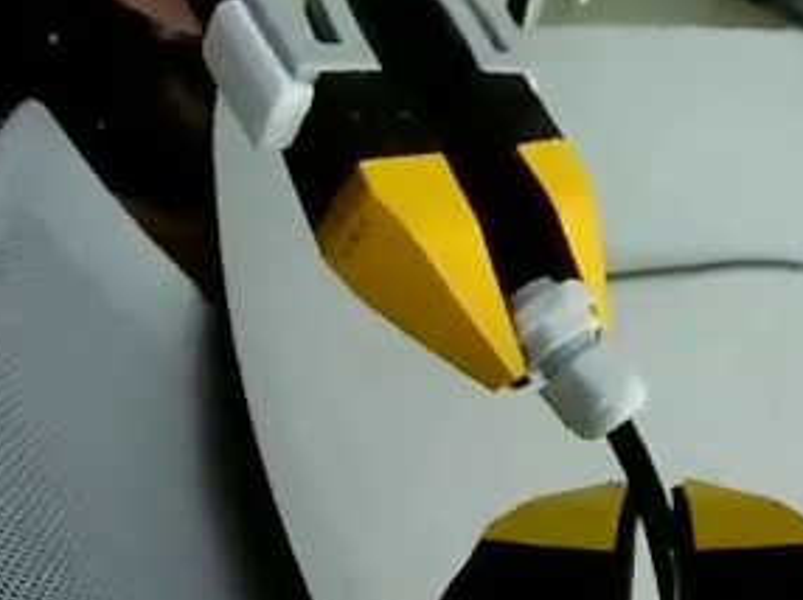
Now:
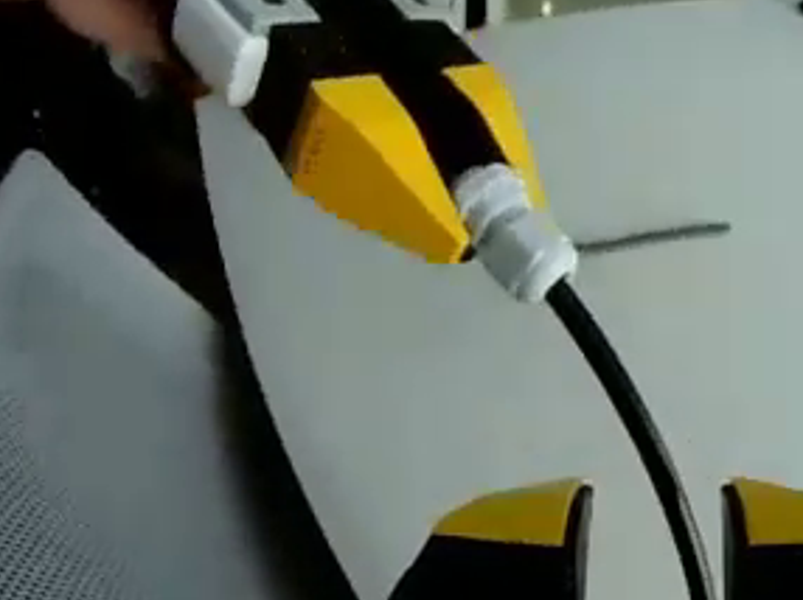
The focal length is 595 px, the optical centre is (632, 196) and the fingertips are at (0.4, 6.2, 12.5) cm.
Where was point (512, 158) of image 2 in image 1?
[584, 271]
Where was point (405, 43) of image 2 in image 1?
[477, 105]
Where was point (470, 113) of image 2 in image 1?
[544, 212]
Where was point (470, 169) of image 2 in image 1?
[535, 282]
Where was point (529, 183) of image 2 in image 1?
[596, 294]
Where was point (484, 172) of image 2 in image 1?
[552, 291]
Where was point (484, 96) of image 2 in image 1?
[562, 189]
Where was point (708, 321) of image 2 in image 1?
[716, 368]
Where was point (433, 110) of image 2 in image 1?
[501, 206]
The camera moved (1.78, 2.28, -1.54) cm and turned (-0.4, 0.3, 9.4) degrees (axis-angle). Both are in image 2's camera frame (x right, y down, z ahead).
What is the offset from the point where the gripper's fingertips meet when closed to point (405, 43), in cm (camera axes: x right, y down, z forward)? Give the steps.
Match in image 1: (477, 105)
Lens distortion: too large to triangulate
Estimated depth ~ 14.9 cm
Right of the camera ~ -6.1 cm
Down from the camera ~ -4.2 cm
From the fingertips = (right, down, depth) - fingertips = (-6.1, -4.2, 14.9) - (0.4, 6.2, 12.5) = (-6.5, -10.4, 2.4) cm
Between the fingers? no
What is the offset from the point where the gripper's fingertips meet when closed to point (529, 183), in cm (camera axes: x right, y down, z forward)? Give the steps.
Match in image 1: (596, 294)
Lens distortion: small
Without the rotation = (596, 294) rotated by (0.4, -0.3, -9.4) degrees = (609, 295)
Shift in y = 295 - 183 = 112 px
Pixels from centre = 295 - 196 = 99 px
Depth = (focal length * move down - pixels from centre * move ahead) / shift = (595 * 2.28 - 99 * (-1.54)) / 112 = (1356.6 - (-152.46)) / 112 = 1509.06 / 112 = 13.5 cm
Right of the camera = (x - centre x) * depth / focal length = (529 - 632) * 13.5 / 595 = -2.3 cm
Down from the camera = (y - centre y) * depth / focal length = (183 - 196) * 13.5 / 595 = -0.3 cm
From the fingertips = (right, down, depth) - fingertips = (-2.3, -0.3, 13.5) - (0.4, 6.2, 12.5) = (-2.7, -6.5, 1.0) cm
Between the fingers? no
